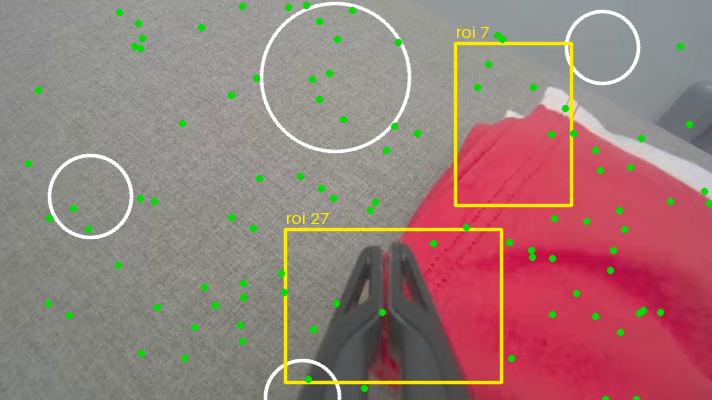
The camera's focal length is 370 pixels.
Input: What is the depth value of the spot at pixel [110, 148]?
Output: 19.5 centimetres
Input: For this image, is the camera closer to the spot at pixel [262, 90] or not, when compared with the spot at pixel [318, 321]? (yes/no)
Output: no
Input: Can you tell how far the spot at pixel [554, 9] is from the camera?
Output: 50.3 centimetres
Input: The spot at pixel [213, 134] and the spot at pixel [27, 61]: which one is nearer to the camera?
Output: the spot at pixel [213, 134]
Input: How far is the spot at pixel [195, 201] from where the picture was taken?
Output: 17.2 centimetres
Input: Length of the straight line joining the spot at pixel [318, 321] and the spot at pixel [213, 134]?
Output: 11.5 centimetres
